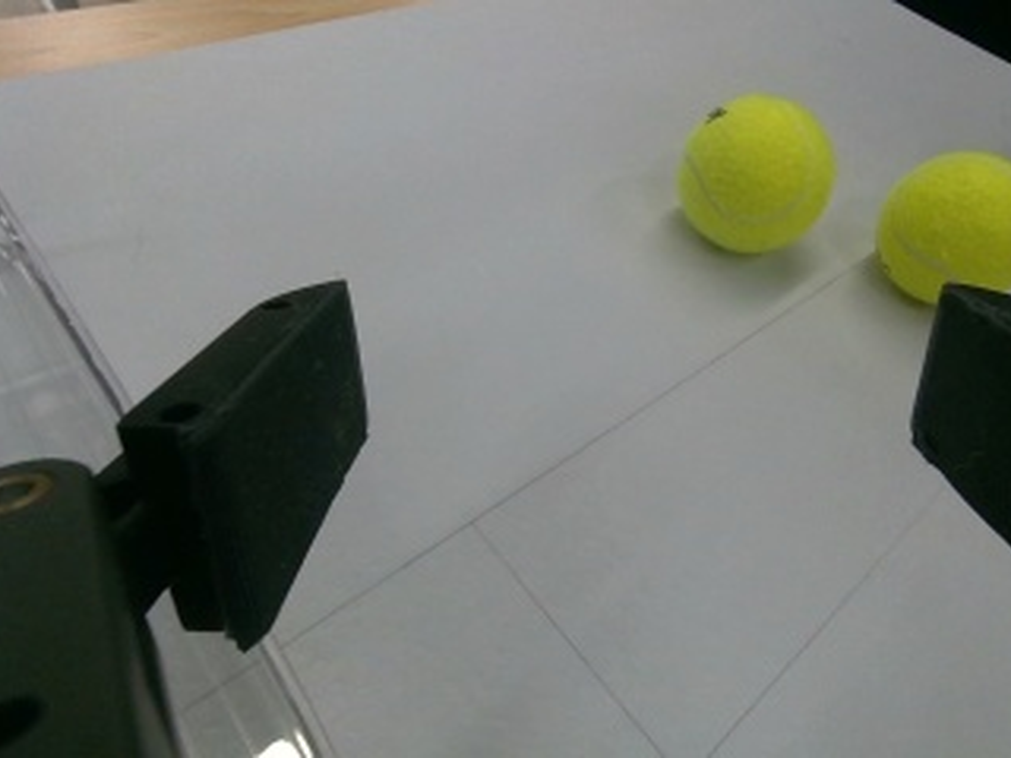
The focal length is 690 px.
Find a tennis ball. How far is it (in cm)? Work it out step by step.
Location: (756, 165)
Opposite edges: (756, 96), (756, 251)
Apparent span = 251 - 96 = 155 px
Real span: about 6.2 cm
Depth = focal length * real span / apparent span = 690 * 6.2 / 155 = 27.6 cm
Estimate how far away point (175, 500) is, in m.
0.066
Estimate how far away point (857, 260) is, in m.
0.330
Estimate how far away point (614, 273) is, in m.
0.291
